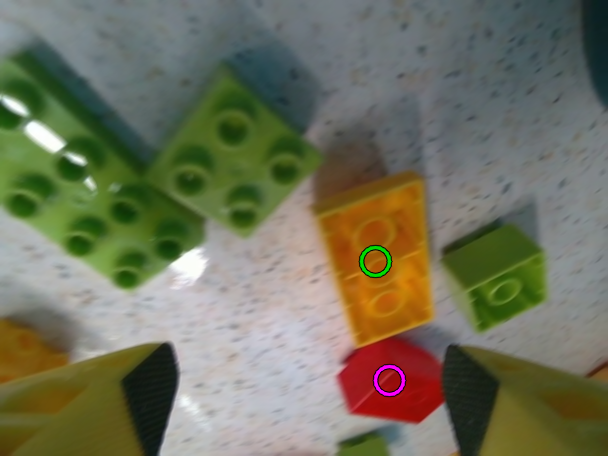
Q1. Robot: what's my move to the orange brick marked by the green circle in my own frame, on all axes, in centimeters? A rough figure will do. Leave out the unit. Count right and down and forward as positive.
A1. (2, -1, 3)

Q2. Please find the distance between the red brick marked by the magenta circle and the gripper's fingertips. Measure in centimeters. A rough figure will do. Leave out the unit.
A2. 8

